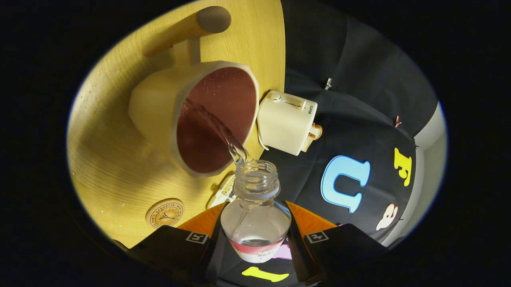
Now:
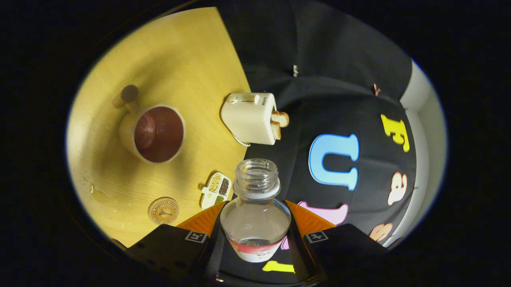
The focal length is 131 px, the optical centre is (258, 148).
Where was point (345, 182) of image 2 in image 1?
[348, 204]
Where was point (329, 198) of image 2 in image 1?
[330, 216]
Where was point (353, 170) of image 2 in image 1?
[359, 194]
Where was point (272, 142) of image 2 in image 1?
[297, 153]
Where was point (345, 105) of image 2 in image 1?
[366, 129]
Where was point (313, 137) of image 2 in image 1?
[331, 156]
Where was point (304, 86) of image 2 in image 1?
[332, 102]
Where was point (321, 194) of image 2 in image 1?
[324, 211]
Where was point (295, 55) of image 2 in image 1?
[333, 69]
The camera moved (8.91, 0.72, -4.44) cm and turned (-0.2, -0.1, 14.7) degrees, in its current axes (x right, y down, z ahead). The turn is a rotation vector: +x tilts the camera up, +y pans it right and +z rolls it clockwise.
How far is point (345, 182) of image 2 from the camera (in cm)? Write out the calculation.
Same point in image 1: (348, 204)
Lens distortion: too large to triangulate
Depth ~ 52.1 cm
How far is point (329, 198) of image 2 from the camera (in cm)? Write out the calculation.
Same point in image 1: (330, 216)
Lens distortion: too large to triangulate
Depth ~ 50.9 cm
